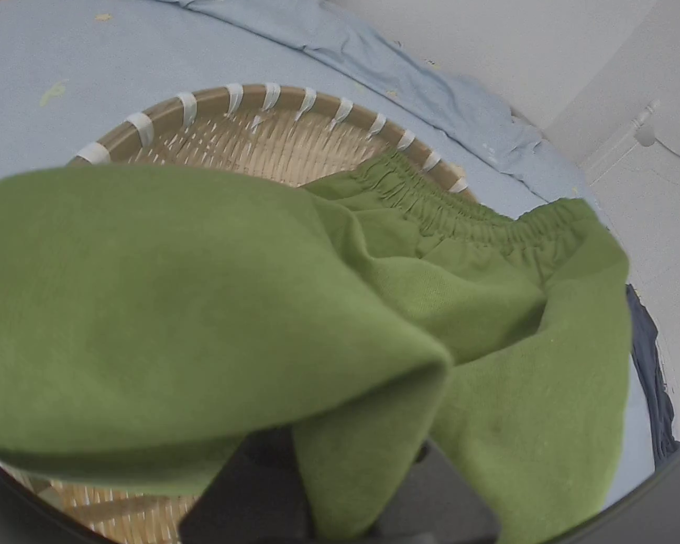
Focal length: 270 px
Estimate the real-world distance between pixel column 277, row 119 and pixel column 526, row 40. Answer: 167.7 cm
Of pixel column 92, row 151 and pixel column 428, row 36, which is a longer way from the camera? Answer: Pixel column 428, row 36
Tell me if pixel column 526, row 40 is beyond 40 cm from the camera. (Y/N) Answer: Y
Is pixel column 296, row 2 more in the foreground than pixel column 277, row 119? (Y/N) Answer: N
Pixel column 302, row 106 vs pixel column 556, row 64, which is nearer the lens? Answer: Pixel column 302, row 106
